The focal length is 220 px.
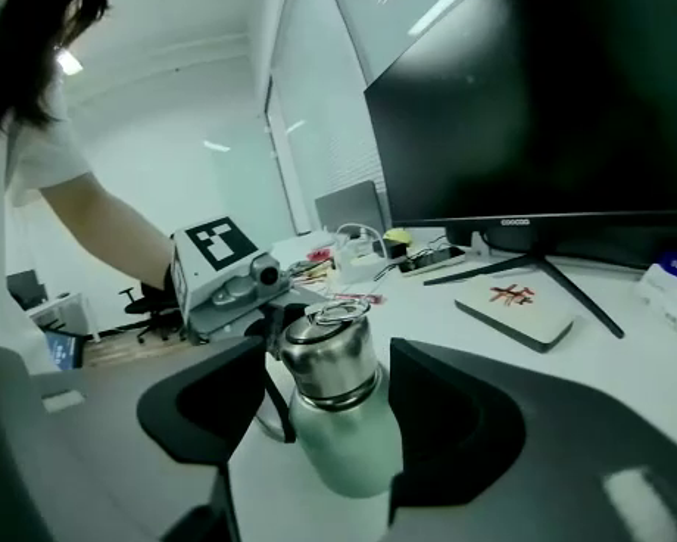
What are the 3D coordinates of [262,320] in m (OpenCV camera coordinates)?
(-0.064, 0.043, 0.185)

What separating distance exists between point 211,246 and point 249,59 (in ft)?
11.299

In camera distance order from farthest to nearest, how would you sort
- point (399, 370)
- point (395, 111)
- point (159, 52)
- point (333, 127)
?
point (159, 52) > point (333, 127) > point (395, 111) > point (399, 370)

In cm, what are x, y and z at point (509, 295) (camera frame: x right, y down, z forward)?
(22.1, 3.9, 25.4)

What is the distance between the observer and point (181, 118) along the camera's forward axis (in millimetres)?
1956

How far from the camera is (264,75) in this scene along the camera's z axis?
65.44 inches

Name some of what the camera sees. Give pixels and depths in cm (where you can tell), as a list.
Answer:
- bottle (345, 438)
- steel lid (333, 357): 10.5 cm

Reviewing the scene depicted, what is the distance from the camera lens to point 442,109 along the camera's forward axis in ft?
0.999

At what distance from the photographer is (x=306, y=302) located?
214mm

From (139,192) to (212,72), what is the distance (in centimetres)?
183.3

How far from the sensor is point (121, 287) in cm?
221.1

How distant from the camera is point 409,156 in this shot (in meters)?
0.421

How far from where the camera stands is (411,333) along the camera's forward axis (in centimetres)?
31.0

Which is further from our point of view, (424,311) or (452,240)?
(452,240)

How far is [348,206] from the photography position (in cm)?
105.4

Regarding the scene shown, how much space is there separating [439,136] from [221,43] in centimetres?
344.9

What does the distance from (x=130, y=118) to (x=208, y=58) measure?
1.303 meters

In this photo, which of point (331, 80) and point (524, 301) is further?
point (331, 80)
